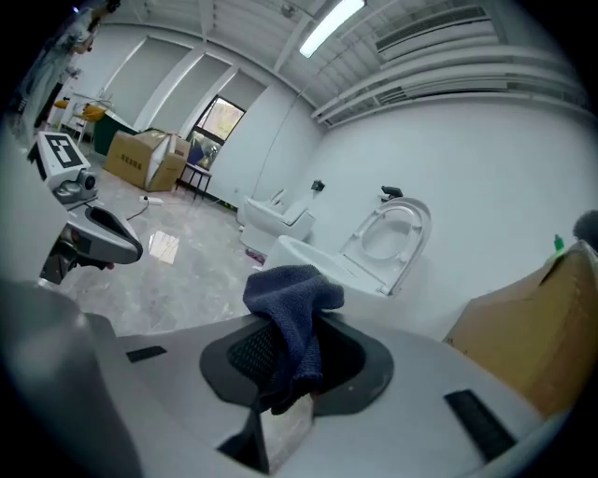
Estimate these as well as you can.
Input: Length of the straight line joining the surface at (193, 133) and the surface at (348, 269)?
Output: 3463 mm
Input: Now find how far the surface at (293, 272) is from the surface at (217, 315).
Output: 609 mm
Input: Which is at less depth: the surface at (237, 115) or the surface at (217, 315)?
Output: the surface at (217, 315)
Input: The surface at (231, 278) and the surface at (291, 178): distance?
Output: 2486 mm
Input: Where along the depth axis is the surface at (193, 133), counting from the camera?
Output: 1960 mm
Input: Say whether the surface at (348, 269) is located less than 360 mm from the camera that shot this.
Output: no
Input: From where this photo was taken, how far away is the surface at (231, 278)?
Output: 792 mm
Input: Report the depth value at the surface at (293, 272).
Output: 104 mm
